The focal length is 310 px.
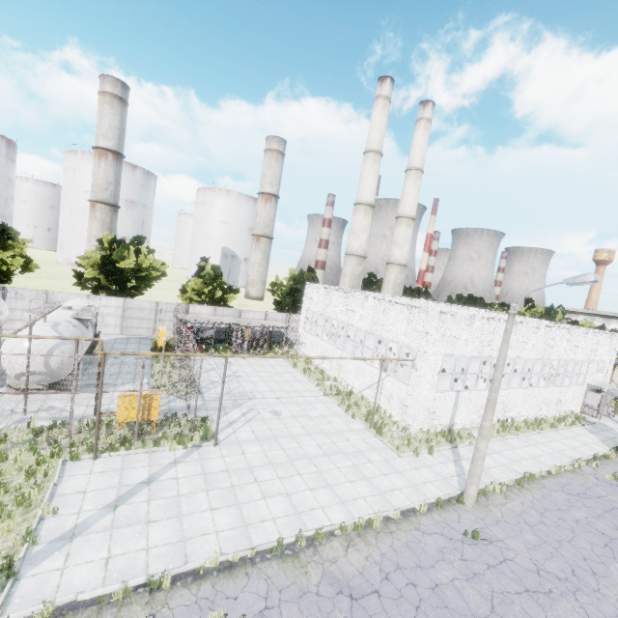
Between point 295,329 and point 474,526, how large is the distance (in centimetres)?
2597

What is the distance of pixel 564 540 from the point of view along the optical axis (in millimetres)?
12336

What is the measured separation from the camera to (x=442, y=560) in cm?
1047

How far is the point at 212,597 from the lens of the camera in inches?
322

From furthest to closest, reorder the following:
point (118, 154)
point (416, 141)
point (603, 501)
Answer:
point (118, 154), point (416, 141), point (603, 501)

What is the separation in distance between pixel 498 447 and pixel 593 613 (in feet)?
34.8

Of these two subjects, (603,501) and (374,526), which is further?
(603,501)

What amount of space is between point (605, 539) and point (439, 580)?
8.79 meters

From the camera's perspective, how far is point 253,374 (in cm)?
2559

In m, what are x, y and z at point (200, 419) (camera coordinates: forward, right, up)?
(17.08, -6.00, -6.11)

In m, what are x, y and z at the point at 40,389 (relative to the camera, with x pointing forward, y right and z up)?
(17.00, -14.80, -4.44)

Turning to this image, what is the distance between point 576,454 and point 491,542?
547 inches

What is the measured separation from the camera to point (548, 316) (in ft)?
135

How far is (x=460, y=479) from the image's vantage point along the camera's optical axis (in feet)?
50.4

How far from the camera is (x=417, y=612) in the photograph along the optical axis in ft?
28.3

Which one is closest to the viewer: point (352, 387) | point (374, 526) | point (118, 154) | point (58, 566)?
point (58, 566)

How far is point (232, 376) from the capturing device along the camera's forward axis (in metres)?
24.5

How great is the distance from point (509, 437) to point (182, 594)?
2145cm

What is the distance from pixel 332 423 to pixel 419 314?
883cm

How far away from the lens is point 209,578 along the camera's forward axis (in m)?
8.63

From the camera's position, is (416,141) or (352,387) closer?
(352,387)

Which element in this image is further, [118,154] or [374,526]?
[118,154]

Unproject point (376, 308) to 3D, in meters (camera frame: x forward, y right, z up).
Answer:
(23.70, 5.15, 0.04)
